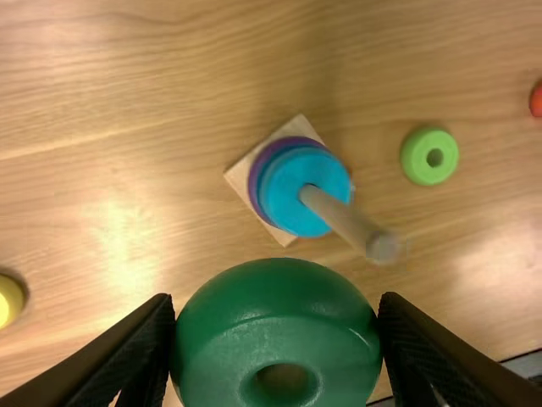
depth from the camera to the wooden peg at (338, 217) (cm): 15.5
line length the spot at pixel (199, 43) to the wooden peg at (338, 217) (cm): 19.7
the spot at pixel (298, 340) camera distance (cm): 7.5
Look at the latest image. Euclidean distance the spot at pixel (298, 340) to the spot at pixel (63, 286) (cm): 29.2
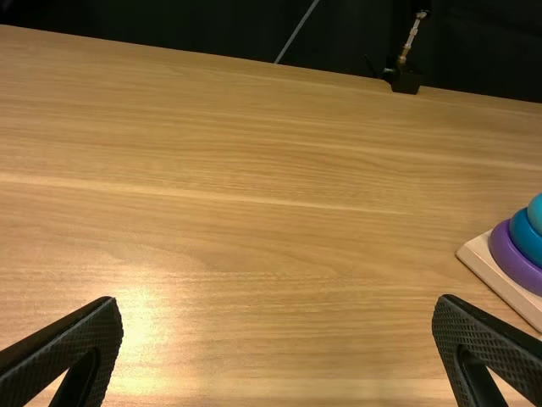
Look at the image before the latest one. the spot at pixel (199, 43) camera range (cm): 26.7
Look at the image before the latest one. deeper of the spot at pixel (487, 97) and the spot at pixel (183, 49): spot at pixel (487, 97)
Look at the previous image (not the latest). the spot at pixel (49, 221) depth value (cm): 27.7
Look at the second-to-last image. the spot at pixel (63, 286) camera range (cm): 29.1
